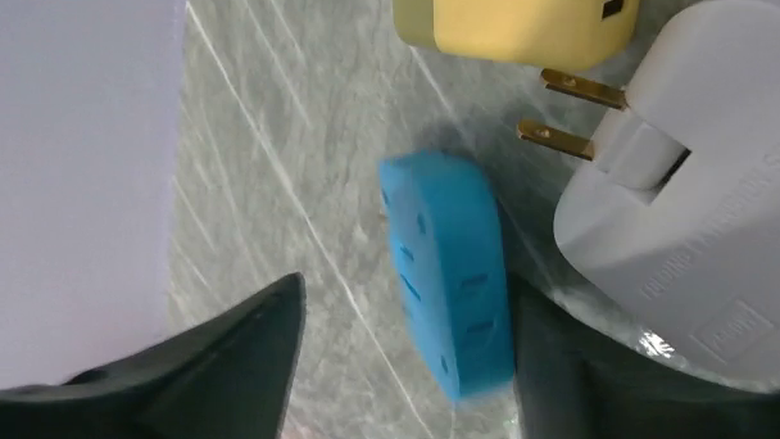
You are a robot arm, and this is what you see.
If the grey plug near (717, 203) is struck on the side facing toward the blue plug near (447, 272), which way does it get knocked from the camera's view, left or right?
right
Which way, rightward or leftward in the camera's view, must the grey plug near (717, 203) be slid to knock into the blue plug near (447, 272)?
leftward
